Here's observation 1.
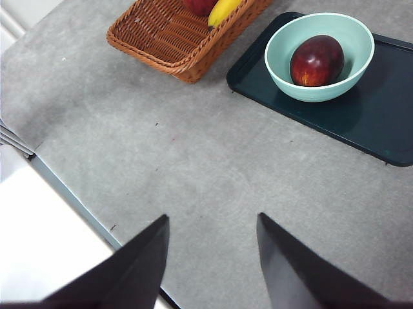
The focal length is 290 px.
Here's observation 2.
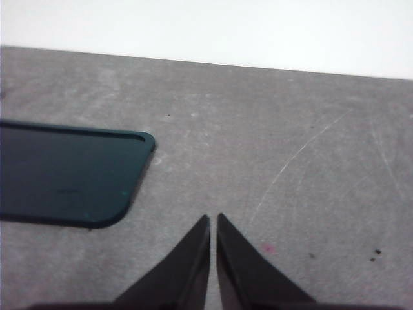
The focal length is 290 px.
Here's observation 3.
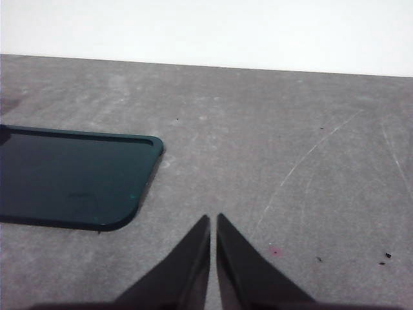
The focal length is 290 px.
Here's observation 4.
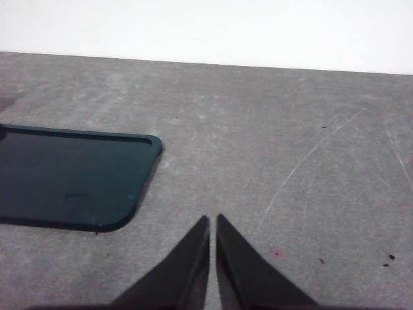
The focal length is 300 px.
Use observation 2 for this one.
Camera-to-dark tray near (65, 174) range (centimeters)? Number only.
31.6
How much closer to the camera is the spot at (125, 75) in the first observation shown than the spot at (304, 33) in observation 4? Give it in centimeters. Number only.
12.6
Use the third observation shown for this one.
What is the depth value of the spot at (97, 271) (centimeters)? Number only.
23.2
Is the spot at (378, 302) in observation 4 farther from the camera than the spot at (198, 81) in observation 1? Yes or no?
no
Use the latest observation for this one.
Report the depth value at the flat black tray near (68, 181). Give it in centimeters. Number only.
32.2
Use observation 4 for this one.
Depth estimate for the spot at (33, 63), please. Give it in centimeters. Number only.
66.9
